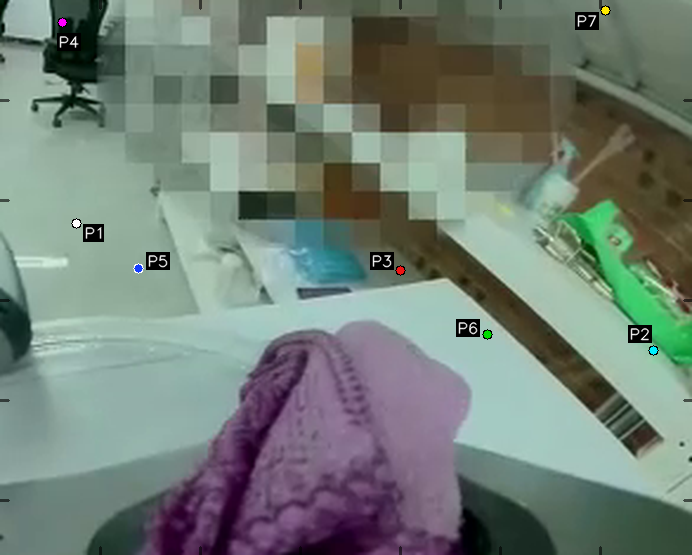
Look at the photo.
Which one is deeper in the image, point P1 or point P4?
point P4
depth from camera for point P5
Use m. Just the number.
1.52
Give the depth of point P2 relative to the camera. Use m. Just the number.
0.36
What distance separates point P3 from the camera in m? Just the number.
1.25
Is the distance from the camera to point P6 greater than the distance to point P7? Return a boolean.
False
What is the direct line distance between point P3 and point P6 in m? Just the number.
0.96
